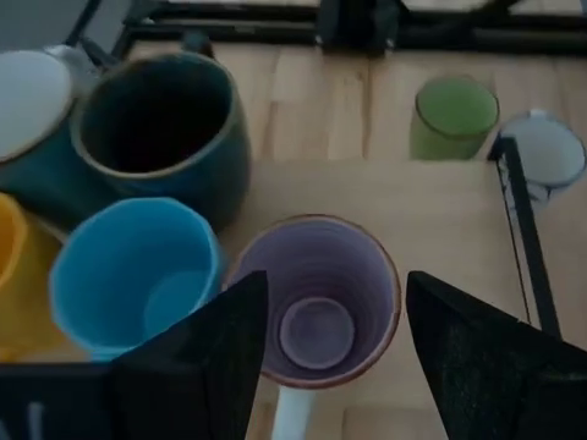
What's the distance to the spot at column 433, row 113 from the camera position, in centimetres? 42.5 cm.
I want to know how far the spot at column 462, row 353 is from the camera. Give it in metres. 0.075 m.
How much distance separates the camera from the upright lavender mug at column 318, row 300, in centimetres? 25.6 cm.
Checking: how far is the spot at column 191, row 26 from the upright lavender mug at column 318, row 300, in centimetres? 58.4 cm.
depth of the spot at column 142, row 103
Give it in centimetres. 27.6 cm.
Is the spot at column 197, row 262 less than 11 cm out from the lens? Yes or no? No.
